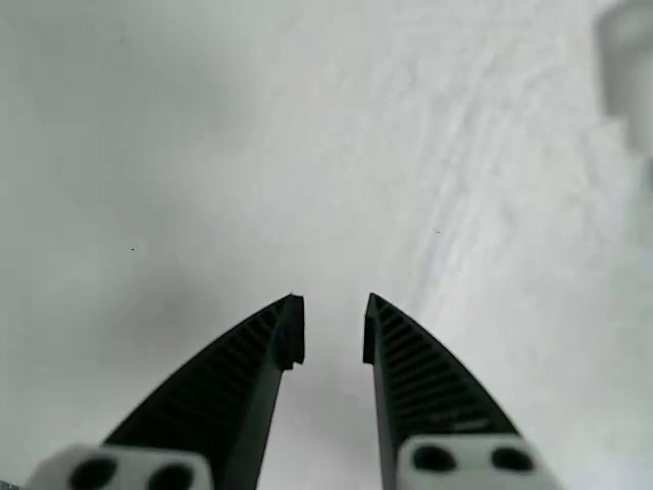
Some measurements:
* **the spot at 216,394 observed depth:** 9.3cm
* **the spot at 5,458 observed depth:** 25.5cm
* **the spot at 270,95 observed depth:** 19.4cm
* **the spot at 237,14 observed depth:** 18.8cm
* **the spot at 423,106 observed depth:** 19.0cm
